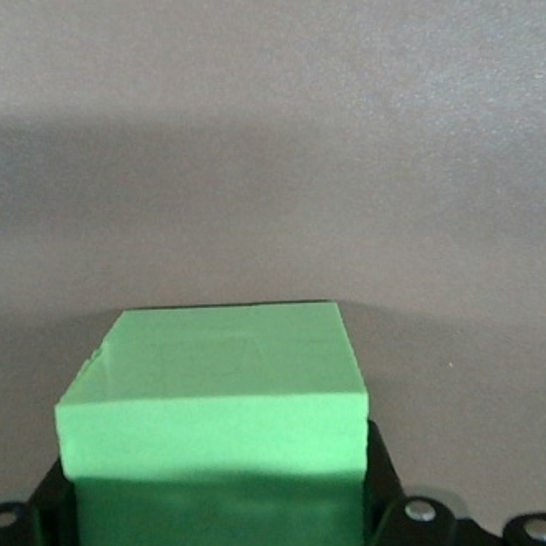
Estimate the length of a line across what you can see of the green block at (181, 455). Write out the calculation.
Physical span ≈ 5.9 cm
Edge pixels: (62, 455), (364, 455)
Span in the image = 364 - 62 = 302 px
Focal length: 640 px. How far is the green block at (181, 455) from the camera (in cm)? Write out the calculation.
Depth = focal length · physical span / span in the image = 640 · 5.9 / 302 = 12.5 cm
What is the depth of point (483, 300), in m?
0.185
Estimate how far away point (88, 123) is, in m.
0.177
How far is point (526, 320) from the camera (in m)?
0.186
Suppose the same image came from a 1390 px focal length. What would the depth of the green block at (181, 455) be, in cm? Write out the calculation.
Depth = focal length · physical span / span in the image = 1390 · 5.9 / 302 = 27.2 cm
